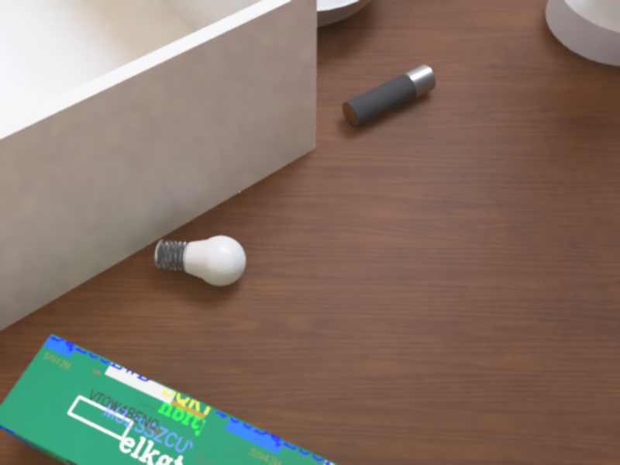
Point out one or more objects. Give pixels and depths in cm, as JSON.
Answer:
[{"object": "battery", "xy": [388, 96], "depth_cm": 40.1}]

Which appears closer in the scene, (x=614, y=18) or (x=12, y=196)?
(x=12, y=196)

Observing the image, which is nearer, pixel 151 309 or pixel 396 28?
pixel 151 309

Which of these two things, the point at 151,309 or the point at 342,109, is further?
the point at 342,109

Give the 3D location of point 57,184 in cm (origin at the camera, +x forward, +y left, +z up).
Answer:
(28.3, 11.7, 2.2)

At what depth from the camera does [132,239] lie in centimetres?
34.8

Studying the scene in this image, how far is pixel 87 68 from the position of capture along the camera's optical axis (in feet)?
1.428

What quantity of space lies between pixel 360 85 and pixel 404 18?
0.081 metres

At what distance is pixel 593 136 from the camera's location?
40.4 centimetres

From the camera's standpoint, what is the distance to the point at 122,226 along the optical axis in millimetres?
334

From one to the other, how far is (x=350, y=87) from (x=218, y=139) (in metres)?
0.135

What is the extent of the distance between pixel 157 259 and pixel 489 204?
200mm

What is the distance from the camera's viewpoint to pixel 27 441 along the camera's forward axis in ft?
0.859

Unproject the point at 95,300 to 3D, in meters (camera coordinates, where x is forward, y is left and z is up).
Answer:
(0.342, 0.120, -0.038)

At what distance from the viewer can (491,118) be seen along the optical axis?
41.3cm

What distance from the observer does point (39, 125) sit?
0.254 m

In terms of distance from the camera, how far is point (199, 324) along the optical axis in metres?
0.334

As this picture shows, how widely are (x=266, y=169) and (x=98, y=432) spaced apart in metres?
0.184
